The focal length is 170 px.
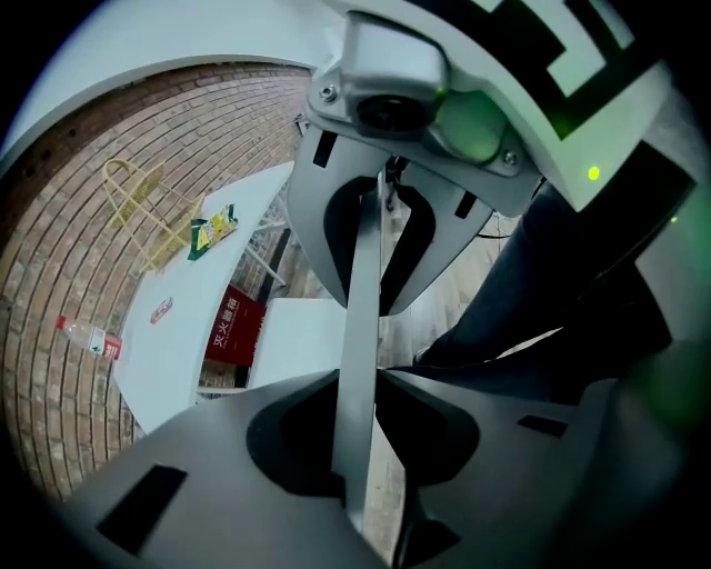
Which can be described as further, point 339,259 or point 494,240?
point 494,240

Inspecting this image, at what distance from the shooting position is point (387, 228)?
1.257 metres

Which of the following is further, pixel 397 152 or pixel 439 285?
pixel 439 285

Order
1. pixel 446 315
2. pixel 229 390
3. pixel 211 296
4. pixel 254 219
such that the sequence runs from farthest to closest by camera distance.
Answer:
pixel 446 315 → pixel 229 390 → pixel 254 219 → pixel 211 296

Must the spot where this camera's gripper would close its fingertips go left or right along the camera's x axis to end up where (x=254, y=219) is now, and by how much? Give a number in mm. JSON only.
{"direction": "left", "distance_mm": 230}

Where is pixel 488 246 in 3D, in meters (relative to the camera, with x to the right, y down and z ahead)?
(0.938, -0.299, 1.013)

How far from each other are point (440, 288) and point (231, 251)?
0.992 meters

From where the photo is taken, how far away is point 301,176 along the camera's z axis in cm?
8.6

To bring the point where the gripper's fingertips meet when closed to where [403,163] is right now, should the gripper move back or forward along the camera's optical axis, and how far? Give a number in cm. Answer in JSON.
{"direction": "back", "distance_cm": 3.2}

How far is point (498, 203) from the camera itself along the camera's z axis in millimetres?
73

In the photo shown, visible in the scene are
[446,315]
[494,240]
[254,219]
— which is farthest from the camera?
[494,240]

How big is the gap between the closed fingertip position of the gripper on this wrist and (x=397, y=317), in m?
0.842

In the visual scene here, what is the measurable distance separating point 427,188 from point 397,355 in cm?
86.9

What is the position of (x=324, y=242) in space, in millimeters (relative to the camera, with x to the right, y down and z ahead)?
(-21, -30, 107)

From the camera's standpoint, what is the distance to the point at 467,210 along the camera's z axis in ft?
0.278

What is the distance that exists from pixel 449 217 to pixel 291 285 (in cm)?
113.0

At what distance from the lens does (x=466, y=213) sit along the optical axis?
0.281 ft

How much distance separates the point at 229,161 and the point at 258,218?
34.42 inches

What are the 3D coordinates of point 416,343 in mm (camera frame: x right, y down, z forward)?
(307, 297, 834)

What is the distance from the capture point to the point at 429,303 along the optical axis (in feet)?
2.994

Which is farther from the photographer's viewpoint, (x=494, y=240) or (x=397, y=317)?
(x=494, y=240)

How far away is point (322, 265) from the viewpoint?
11.6 cm

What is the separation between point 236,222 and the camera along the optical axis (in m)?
0.301

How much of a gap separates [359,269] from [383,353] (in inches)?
33.41

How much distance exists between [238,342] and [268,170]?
2.299 ft

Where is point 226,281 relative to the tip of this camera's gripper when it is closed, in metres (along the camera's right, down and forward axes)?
(-0.234, -0.064, 0.136)

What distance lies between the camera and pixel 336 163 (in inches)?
3.16
